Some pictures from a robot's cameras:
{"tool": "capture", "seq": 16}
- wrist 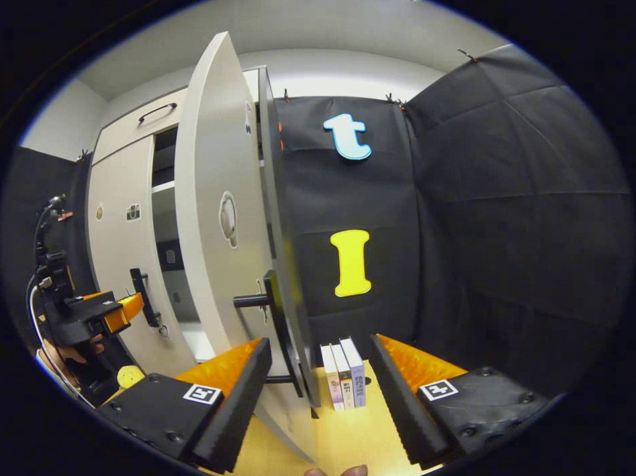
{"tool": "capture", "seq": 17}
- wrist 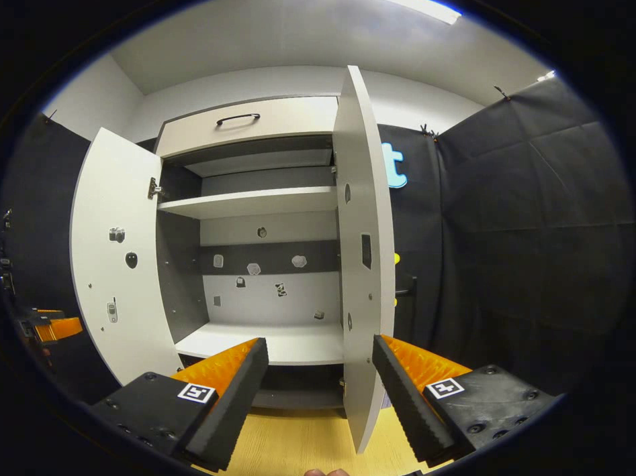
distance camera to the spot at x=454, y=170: 809 millimetres
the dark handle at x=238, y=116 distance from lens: 382 millimetres
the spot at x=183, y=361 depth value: 404 millimetres
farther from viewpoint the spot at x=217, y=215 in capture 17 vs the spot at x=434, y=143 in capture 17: The spot at x=434, y=143 in capture 17
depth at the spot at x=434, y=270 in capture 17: 851 millimetres
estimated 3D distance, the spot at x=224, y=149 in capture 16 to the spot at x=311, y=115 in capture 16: 758 millimetres
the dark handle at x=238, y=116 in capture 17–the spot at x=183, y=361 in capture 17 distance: 707 millimetres
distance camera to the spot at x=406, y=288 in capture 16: 789 millimetres
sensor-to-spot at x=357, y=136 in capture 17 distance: 217 millimetres
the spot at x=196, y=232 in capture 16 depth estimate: 108 millimetres
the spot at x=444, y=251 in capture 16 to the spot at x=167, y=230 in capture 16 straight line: 963 millimetres
